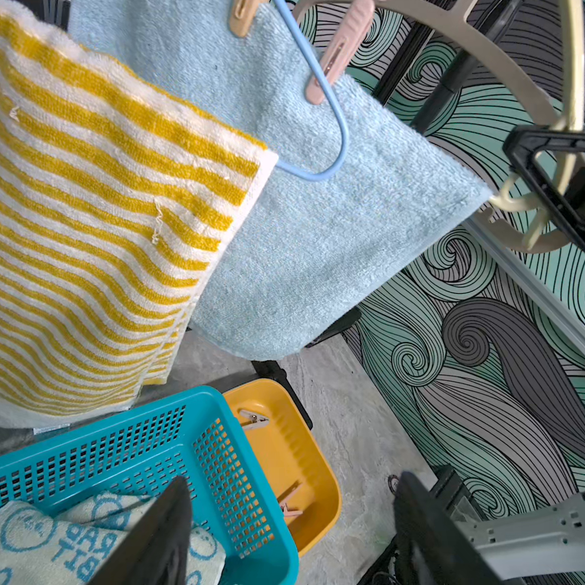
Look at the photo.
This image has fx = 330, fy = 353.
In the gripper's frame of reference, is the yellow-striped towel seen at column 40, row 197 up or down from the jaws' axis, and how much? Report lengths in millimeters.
up by 50 millimetres
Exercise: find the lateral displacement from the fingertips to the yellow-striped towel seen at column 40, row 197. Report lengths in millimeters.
left by 141 millimetres
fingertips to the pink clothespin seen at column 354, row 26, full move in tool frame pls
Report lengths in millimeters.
right by 35 millimetres; up by 131 millimetres; forward by 174 millimetres
